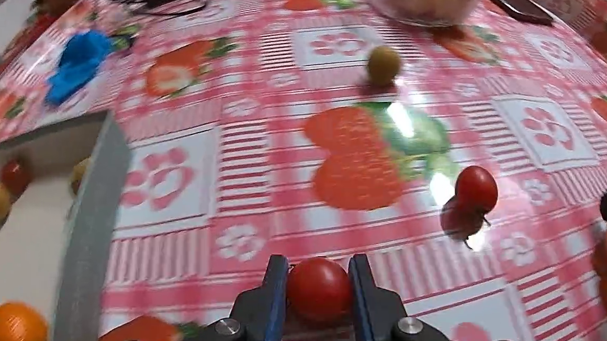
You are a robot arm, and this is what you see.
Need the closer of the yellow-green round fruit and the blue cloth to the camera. The yellow-green round fruit
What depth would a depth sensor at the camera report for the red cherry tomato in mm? Approx. 107 mm
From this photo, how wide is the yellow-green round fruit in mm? Approx. 23 mm
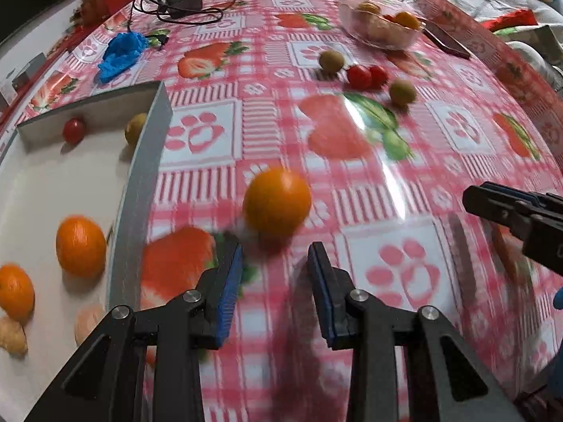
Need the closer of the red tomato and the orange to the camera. The orange
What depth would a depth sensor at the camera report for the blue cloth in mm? Approx. 256 mm
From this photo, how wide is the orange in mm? Approx. 32 mm
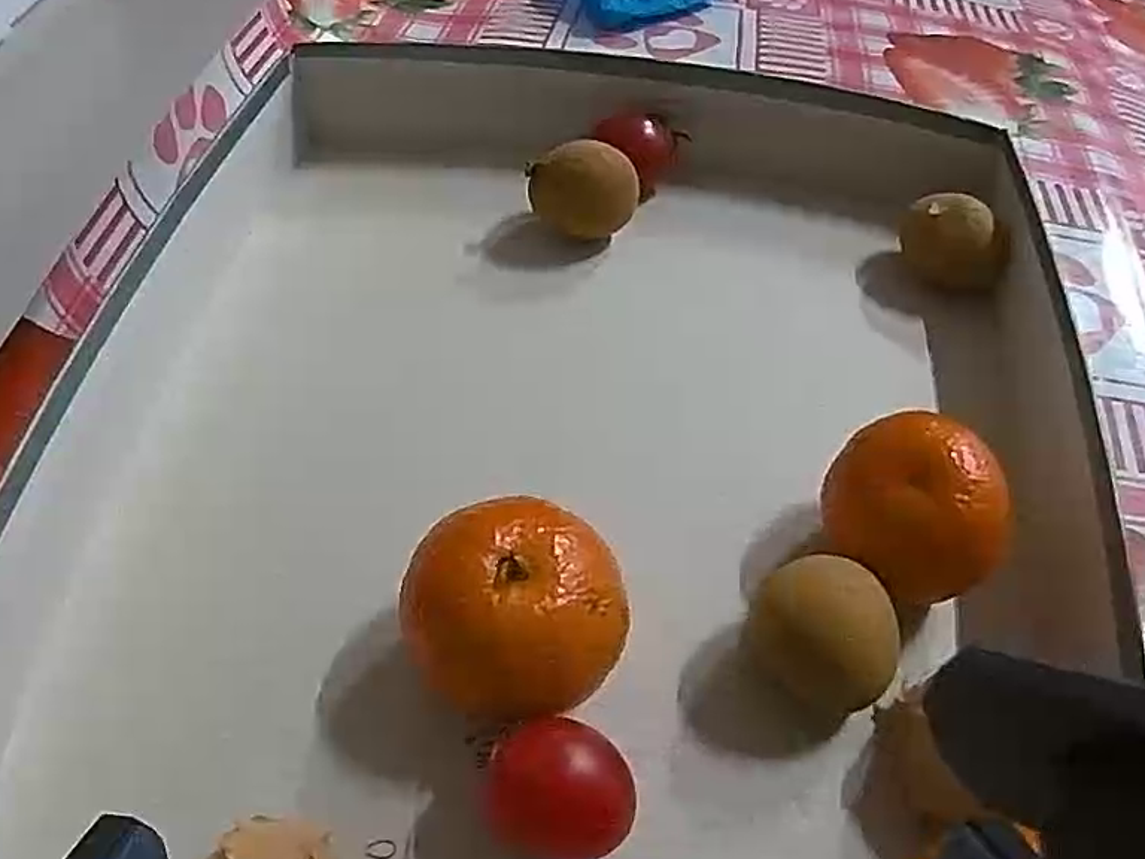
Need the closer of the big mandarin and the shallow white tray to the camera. The big mandarin
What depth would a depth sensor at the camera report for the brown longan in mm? Approx. 147 mm
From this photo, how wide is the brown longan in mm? Approx. 29 mm
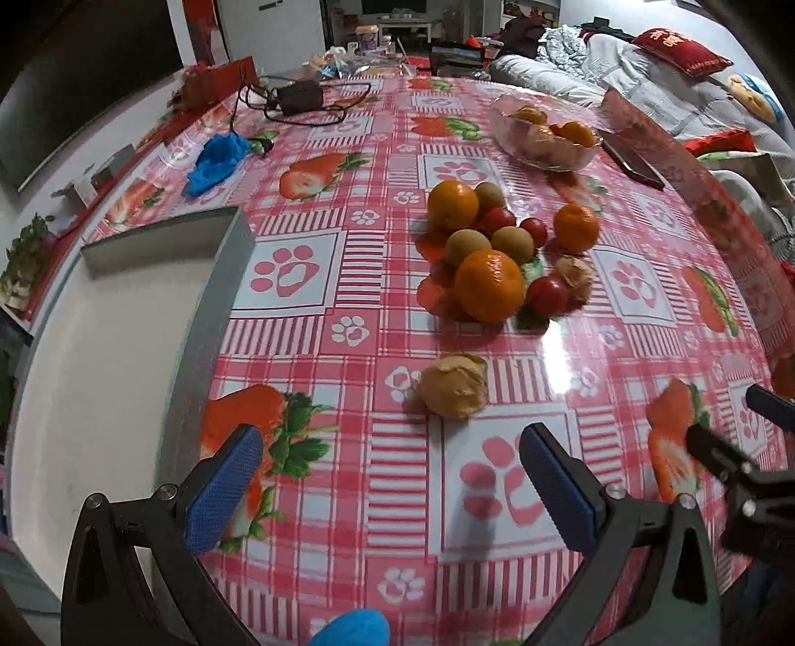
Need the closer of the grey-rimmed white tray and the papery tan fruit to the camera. The papery tan fruit
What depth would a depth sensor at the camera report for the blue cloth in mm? Approx. 269 mm
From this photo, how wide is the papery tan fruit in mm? Approx. 31 mm
